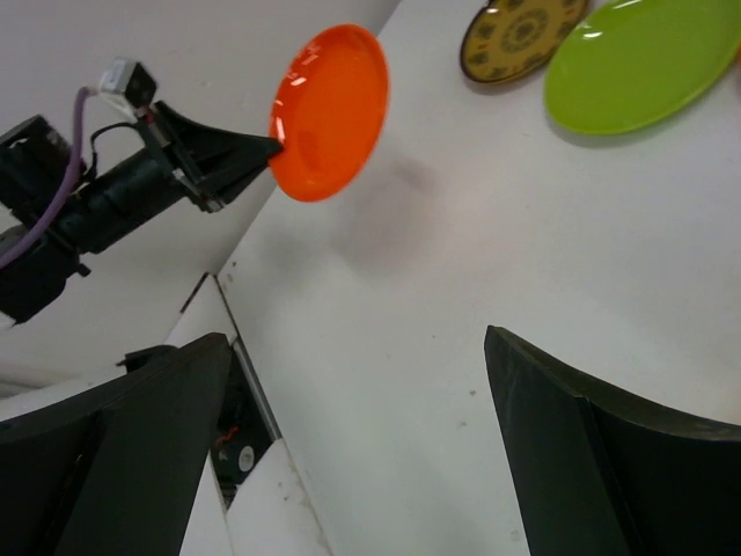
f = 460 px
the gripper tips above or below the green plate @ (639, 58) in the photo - below
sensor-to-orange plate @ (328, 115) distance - 388 mm
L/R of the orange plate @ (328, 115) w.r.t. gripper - left
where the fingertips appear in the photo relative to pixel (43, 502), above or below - above
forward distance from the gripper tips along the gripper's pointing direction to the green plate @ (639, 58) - 304 mm
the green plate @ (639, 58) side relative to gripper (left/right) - right
